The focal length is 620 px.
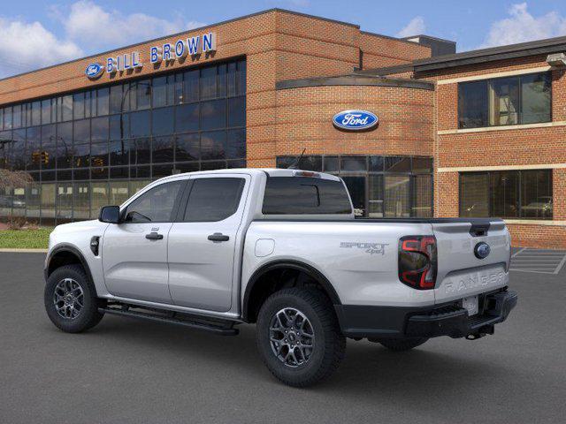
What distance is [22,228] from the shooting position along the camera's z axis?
3353 cm

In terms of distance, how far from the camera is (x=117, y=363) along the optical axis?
6.03 metres

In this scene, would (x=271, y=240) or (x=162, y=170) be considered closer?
(x=271, y=240)

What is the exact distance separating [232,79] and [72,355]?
2199 centimetres

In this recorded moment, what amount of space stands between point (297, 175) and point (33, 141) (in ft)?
115

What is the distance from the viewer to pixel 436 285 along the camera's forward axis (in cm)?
476

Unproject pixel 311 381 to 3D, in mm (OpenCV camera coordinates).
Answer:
(239, 1406, 5133)

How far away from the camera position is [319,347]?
5.04 m

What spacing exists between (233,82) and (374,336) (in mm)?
23326

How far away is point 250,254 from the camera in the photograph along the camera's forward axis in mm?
5605

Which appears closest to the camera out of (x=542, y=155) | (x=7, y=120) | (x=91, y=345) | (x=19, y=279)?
(x=91, y=345)

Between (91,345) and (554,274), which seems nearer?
(91,345)

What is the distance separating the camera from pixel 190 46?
27828 millimetres

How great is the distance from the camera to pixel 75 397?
4.94m

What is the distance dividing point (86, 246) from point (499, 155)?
1864cm

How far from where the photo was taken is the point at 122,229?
6895 millimetres

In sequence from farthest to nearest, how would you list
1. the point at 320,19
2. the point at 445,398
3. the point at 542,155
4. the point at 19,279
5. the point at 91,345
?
the point at 320,19
the point at 542,155
the point at 19,279
the point at 91,345
the point at 445,398

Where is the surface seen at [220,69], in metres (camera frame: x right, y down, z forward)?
(-2.78, -6.38, 27.61)

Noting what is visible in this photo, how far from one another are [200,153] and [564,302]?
20.6 metres

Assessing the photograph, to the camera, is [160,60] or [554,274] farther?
[160,60]

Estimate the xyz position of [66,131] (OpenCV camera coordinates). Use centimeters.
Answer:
(-1230, -460, 3519)

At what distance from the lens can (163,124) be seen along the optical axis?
97.8 ft

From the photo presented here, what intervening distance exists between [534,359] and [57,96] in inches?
1354
